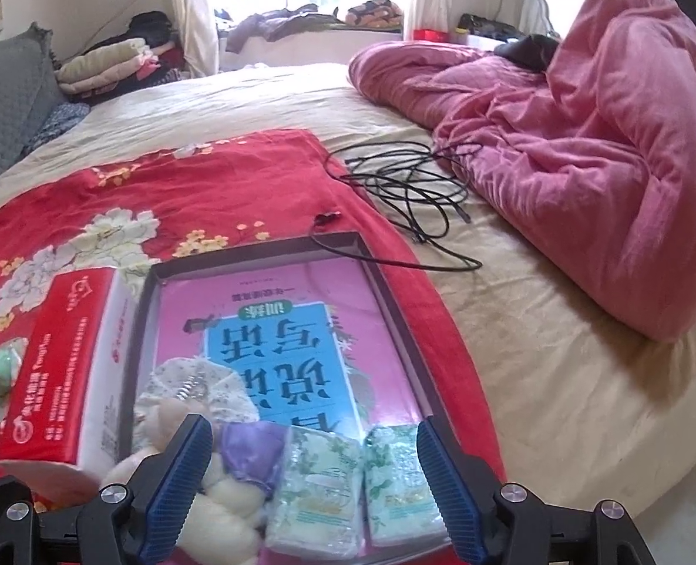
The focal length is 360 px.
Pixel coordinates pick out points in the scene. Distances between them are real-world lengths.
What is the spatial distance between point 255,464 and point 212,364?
10.4cm

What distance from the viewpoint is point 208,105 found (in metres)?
1.00

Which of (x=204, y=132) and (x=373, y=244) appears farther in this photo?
(x=204, y=132)

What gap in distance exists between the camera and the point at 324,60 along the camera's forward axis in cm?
255.2

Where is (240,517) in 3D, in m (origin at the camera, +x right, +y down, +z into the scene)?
(-0.060, 0.133, 0.168)

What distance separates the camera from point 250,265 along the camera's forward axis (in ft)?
1.22

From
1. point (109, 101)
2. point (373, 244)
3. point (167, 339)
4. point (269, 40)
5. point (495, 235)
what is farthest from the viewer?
point (269, 40)

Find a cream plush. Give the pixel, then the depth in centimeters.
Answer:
(225, 523), 16.0 centimeters

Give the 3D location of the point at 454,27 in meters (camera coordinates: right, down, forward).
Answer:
(0.961, -2.244, 2.489)

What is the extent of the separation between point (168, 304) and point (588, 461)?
0.42 m

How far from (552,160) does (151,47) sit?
2332 millimetres

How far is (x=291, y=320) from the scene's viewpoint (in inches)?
12.78

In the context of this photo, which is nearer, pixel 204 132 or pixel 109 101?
pixel 204 132

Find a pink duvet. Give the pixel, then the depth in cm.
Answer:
(589, 158), 34.1 cm

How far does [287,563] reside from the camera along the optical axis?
0.537ft

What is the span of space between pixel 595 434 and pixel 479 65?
86.5cm

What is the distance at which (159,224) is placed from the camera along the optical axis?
0.45 m

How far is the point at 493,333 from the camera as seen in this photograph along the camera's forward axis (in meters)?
0.33

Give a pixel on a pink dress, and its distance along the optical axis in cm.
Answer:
(161, 423), 16.6 cm

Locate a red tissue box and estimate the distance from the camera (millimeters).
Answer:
(70, 370), 182 millimeters

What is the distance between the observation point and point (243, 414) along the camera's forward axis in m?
0.23

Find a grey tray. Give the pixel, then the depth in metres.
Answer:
(387, 301), 0.319 metres
